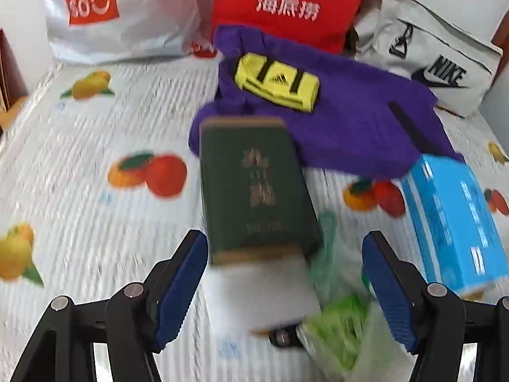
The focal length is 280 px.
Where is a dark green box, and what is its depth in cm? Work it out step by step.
Location: (255, 184)
Edge pixels: (201, 193), (305, 182)
Span in the image = √((305 - 201)² + (193 - 182)²) = 105 px
Real span ≈ 7.8 cm
Distance from the camera = focal length × real span / span in the image = 280 × 7.8 / 105 = 20.8 cm
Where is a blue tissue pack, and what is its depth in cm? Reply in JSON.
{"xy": [453, 219], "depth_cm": 23.4}
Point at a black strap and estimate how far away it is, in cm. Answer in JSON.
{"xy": [411, 125], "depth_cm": 40.2}
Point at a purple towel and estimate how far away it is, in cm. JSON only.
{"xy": [347, 117], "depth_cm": 37.1}
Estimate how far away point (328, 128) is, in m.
0.34
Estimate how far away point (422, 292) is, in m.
0.07
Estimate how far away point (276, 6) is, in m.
0.37
